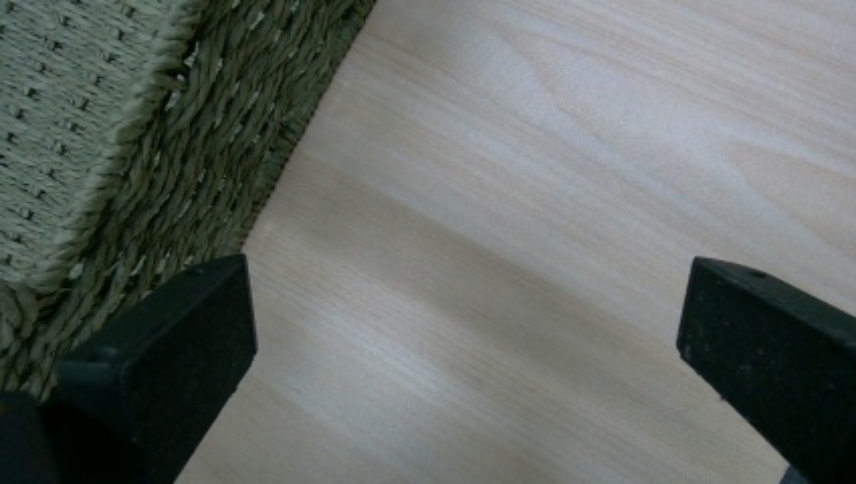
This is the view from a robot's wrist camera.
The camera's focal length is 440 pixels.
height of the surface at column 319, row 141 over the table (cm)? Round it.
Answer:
0
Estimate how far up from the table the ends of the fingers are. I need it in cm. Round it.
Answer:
4
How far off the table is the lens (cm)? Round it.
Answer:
15
